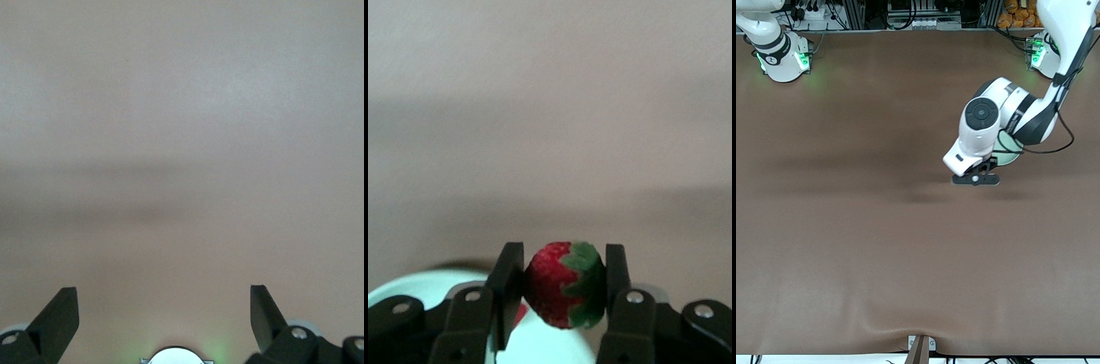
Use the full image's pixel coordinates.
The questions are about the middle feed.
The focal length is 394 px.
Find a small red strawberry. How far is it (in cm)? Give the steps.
Location: (563, 285)
Edge pixels: (564, 241), (564, 329)
Apparent size = 329 - 241 = 88 px
True size ≈ 3.0 cm
Depth = focal length * true size / apparent size = 394 * 3.0 / 88 = 13.4 cm
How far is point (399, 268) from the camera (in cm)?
28.2
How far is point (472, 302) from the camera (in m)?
0.114
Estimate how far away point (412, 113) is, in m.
0.258
